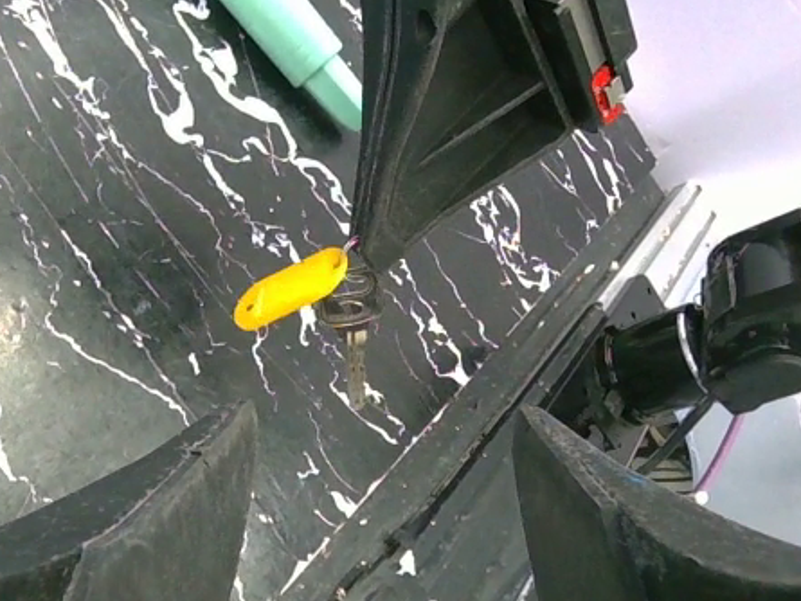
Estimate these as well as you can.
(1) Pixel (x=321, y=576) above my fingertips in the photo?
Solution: no
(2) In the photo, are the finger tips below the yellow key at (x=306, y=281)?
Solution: yes
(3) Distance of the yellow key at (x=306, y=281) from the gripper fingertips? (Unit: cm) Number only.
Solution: 9.4
